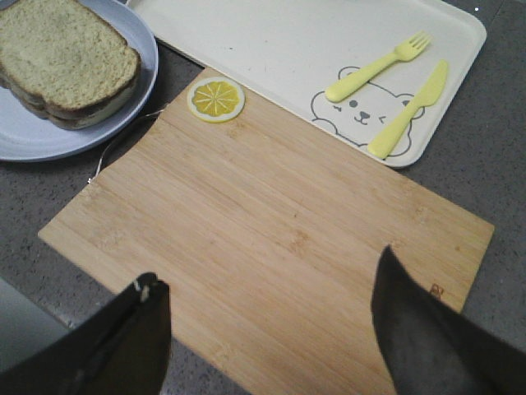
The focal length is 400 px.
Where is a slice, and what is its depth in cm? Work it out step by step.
Location: (216, 98)
Endpoints: (187, 99), (244, 99)
Apparent size = 244 - 187 = 57 px
Real size ≈ 5.8 cm
Distance from the camera = focal length × real size / apparent size = 400 × 5.8 / 57 = 40.7 cm
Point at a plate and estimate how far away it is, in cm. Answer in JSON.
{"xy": [29, 139], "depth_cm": 40.0}
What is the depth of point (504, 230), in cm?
39.5
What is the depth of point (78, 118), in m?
0.380
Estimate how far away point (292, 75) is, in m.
0.461
